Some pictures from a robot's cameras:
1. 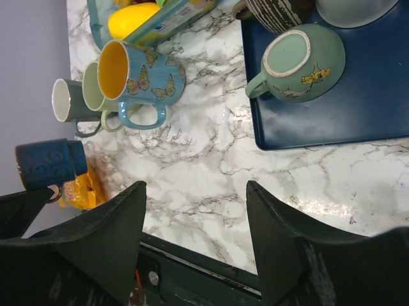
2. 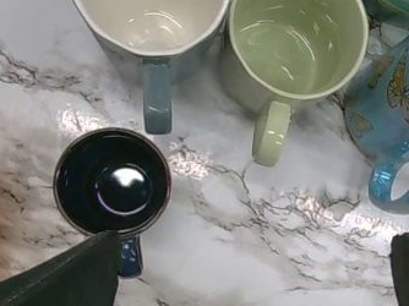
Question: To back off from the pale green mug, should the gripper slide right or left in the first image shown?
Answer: right

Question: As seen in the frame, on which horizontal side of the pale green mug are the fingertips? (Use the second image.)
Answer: left

